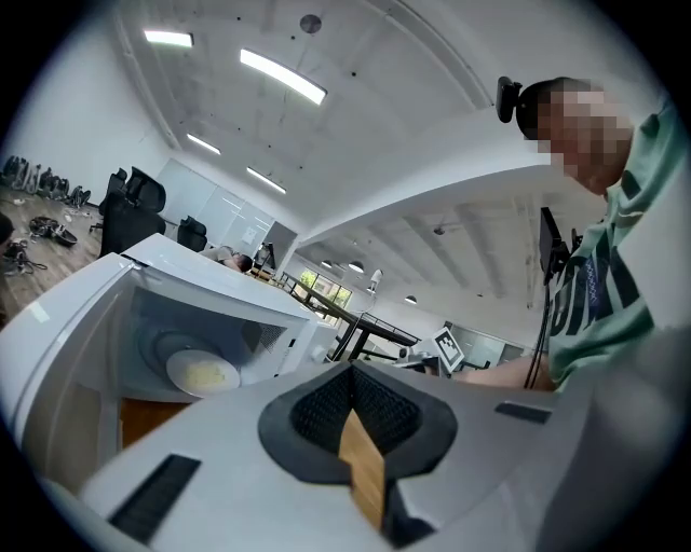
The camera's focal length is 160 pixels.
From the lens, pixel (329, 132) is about 247 cm away.
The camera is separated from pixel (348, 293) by 768 cm.
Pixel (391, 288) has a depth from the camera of 805 cm.
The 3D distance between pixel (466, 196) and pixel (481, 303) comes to 612 cm.
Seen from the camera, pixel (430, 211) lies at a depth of 337 cm.
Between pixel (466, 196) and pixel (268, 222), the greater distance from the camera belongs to pixel (268, 222).
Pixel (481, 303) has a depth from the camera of 519 cm.
